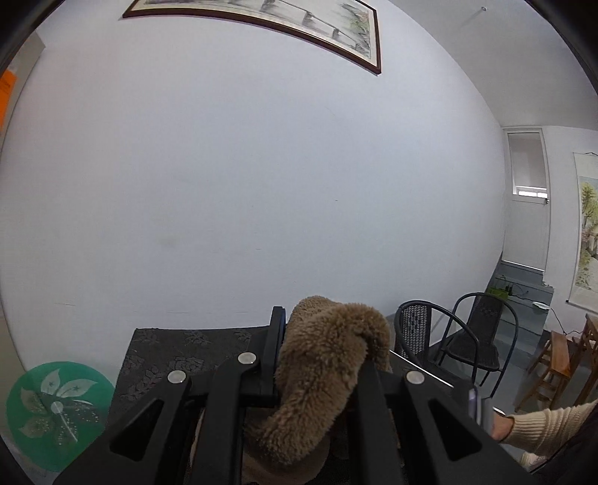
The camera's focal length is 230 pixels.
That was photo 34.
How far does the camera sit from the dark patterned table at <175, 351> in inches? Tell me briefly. Somewhere near 20.1 inches.
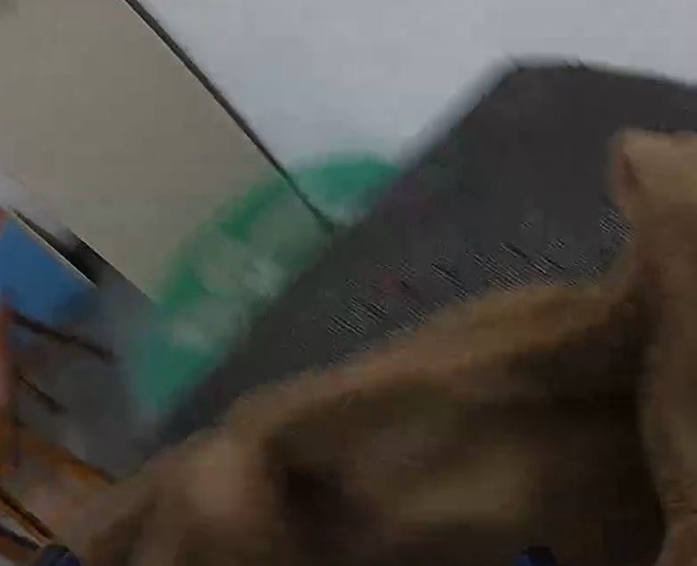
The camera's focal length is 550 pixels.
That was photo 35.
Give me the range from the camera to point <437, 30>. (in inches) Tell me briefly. Roughly 22.0 inches.
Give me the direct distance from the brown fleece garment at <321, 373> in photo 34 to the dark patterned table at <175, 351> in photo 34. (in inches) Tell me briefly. Estimated: 23.6 inches.
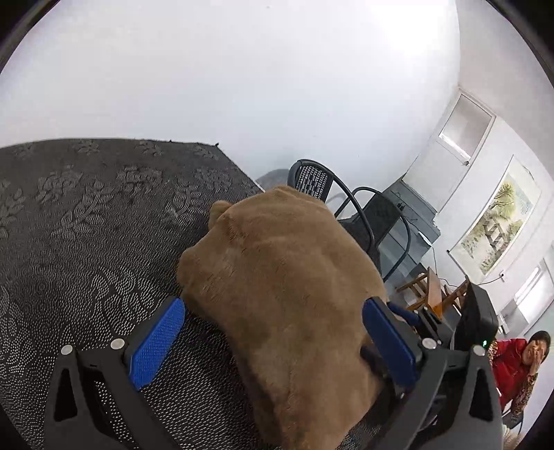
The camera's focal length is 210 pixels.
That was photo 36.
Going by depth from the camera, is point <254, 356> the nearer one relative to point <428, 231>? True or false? True.
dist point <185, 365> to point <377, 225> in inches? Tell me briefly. Roughly 66.0 inches.
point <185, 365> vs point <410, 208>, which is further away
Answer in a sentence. Point <410, 208> sits farther back.
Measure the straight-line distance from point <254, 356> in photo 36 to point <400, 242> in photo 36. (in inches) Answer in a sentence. It comes to 105.2 inches.
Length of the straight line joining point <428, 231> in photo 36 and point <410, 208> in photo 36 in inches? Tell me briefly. Best guess: 16.5 inches.
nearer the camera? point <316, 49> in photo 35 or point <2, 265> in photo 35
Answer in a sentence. I'd say point <316, 49> in photo 35.
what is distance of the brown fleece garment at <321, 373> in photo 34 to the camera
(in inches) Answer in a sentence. Its depth is about 2.6 inches.
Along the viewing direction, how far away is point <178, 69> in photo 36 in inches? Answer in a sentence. The camera is 14.5 inches from point <178, 69> in photo 36.
